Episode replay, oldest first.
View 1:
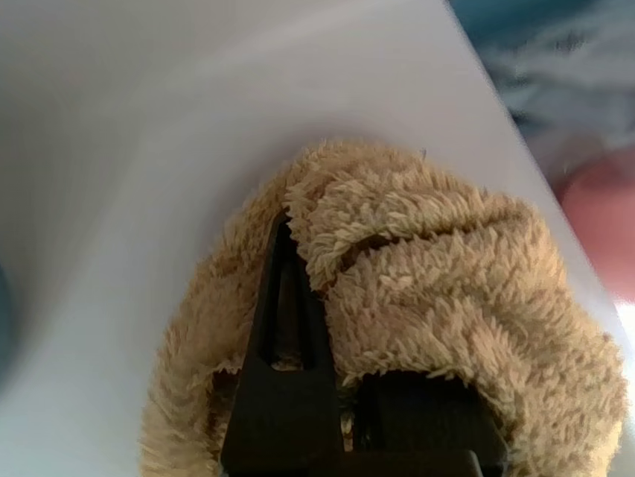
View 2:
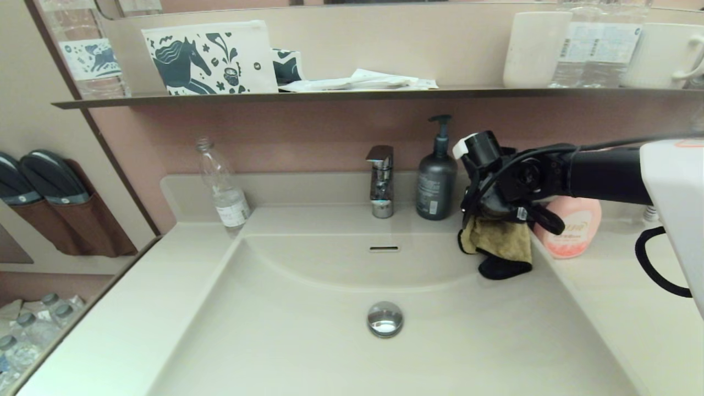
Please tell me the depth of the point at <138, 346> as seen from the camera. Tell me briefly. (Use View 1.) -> Roughly 12.8 cm.
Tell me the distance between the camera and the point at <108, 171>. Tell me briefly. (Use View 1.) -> 13.3 cm.
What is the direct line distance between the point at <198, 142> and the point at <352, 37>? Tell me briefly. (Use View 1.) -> About 5.7 cm apart.
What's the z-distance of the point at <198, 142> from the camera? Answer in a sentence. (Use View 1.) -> Its depth is about 13.8 cm.
